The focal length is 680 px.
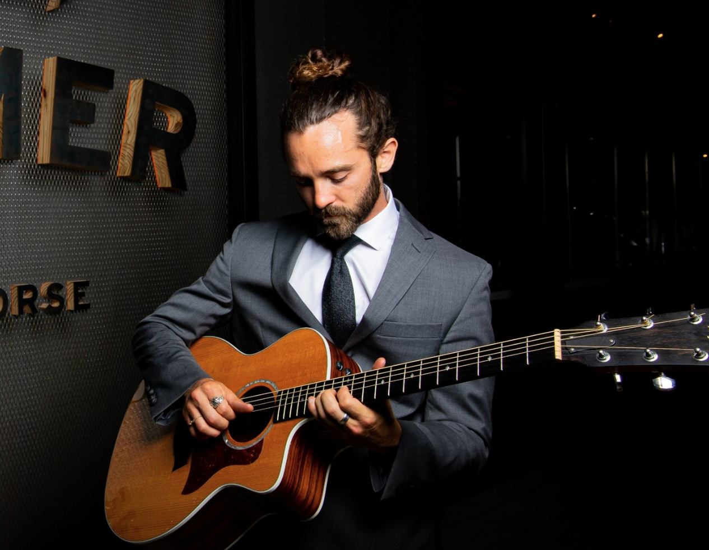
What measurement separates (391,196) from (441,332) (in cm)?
40

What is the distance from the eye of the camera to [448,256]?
5.31ft

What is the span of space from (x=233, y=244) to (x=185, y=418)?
1.65ft

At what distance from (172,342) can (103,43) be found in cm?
129

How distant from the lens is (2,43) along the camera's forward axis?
2.15 meters

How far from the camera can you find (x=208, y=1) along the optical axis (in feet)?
8.89

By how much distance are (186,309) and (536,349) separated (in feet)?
3.31

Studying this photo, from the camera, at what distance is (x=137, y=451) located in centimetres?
172

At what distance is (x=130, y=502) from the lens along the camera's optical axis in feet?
5.34

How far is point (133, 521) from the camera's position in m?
1.59

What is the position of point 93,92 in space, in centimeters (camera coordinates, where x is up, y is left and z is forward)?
(64, 91, 236)

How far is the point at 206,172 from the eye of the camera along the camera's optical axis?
8.98ft

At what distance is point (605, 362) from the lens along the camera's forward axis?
1.04 meters

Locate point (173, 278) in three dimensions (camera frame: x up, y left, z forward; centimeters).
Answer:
(-1, 70, 262)

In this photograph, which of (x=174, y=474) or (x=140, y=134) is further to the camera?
(x=140, y=134)

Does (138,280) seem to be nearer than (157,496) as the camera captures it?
No

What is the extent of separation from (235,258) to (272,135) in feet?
3.91

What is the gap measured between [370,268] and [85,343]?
4.12ft

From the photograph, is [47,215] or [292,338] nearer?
[292,338]

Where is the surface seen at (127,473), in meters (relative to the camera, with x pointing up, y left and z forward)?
(-0.49, 0.57, 1.69)

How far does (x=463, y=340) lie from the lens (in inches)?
59.8
